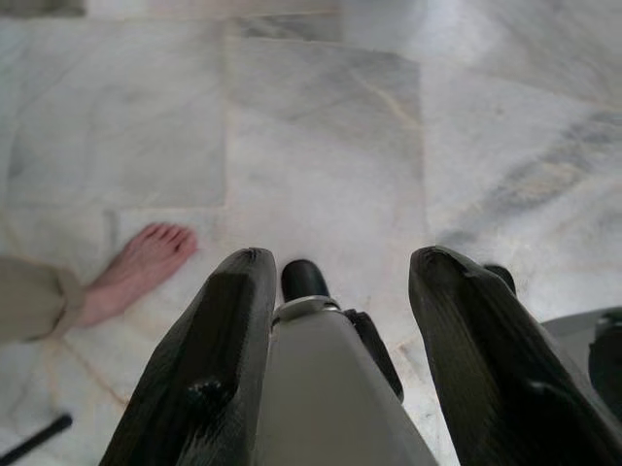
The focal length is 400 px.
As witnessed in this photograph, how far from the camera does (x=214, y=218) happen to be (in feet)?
2.130

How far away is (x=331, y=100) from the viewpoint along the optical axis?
0.650 meters

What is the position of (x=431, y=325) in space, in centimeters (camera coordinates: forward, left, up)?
(8.9, -2.7, -2.1)

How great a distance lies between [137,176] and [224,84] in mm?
211

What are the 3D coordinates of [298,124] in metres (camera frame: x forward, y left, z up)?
(0.650, 0.025, 0.175)

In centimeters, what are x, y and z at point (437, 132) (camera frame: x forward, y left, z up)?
(64.7, -20.4, 16.2)

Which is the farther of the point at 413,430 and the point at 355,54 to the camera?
the point at 355,54

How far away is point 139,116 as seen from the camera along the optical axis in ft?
2.157

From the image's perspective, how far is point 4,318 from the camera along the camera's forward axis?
42.5 centimetres

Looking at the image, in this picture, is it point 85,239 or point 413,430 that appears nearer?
point 413,430

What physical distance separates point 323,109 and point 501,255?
37.8 centimetres

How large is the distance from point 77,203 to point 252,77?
0.362 m

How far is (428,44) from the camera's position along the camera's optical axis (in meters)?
0.653

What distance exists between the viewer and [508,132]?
648mm

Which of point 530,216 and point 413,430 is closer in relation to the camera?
point 413,430

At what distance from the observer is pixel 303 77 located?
0.652m

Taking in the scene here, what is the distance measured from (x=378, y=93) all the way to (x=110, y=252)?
1.701 ft

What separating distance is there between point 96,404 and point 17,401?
0.131 metres

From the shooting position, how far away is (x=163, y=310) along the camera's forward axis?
649mm

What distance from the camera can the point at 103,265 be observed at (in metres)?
0.654

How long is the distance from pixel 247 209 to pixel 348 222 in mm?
167
